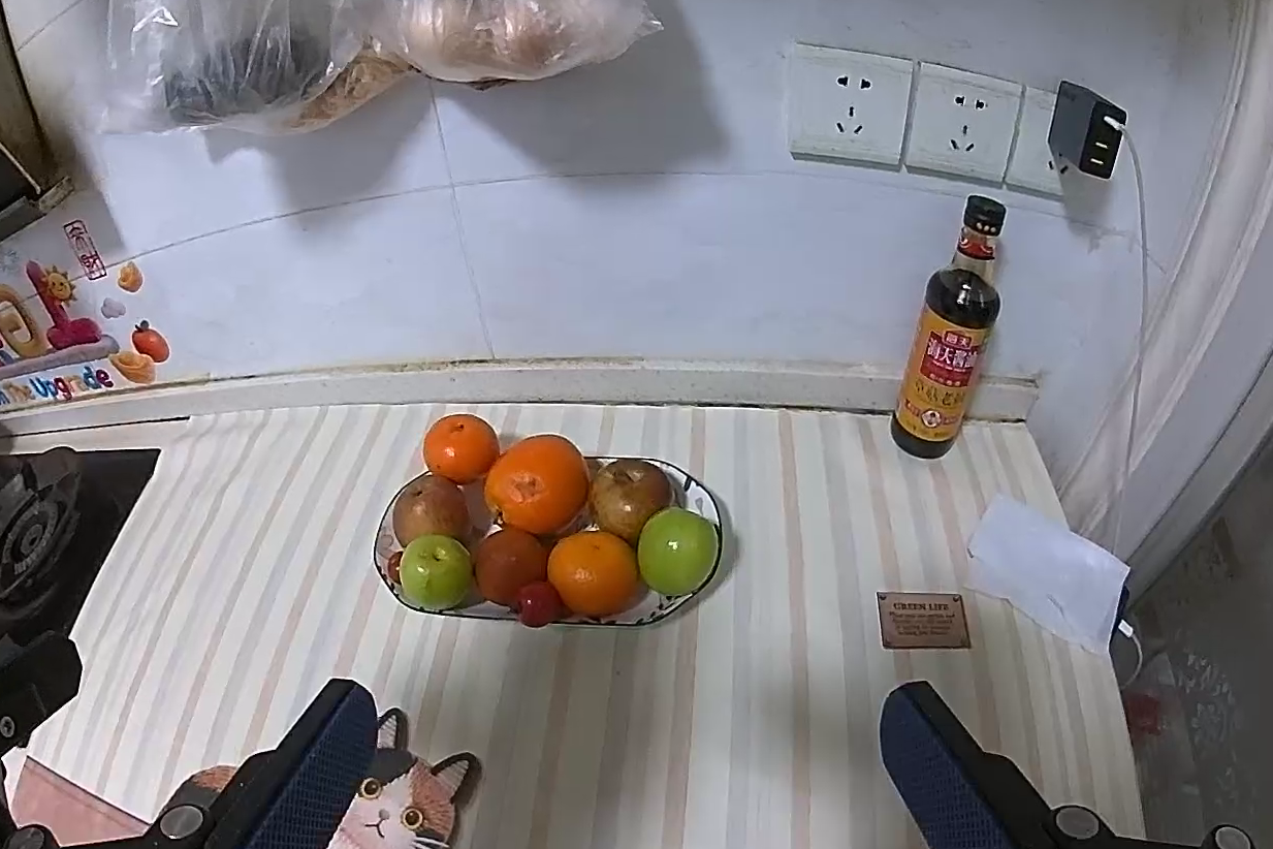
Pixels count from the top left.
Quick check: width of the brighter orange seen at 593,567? 2.3 inches
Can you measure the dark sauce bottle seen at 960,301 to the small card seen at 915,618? 9.7 inches
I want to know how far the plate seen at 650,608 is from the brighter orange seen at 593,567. 2.2 inches
